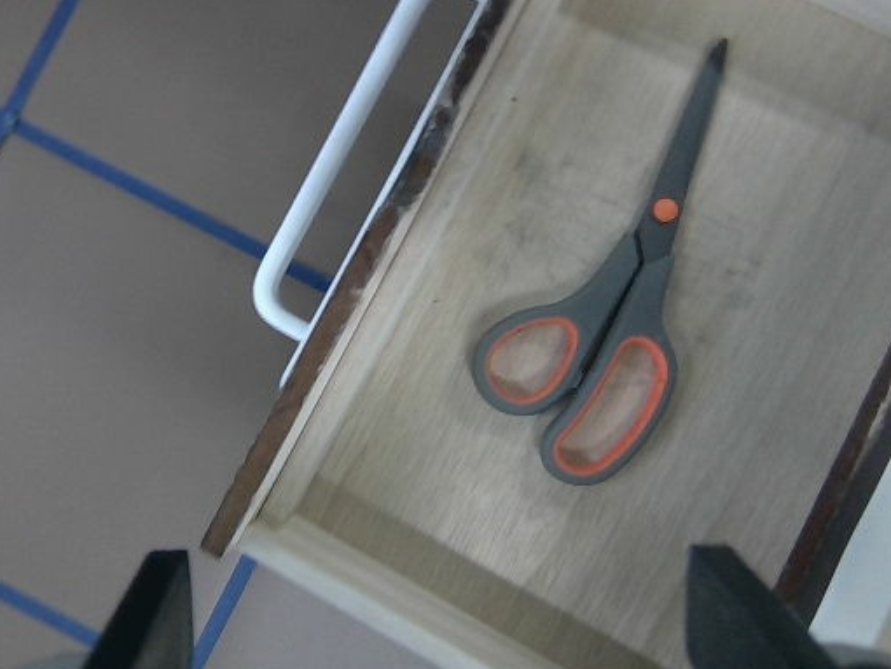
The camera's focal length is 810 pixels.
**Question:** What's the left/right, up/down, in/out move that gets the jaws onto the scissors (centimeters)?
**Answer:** 8.1 cm right; 0.8 cm up; 18.1 cm forward

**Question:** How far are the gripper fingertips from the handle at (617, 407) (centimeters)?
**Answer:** 20.0 cm

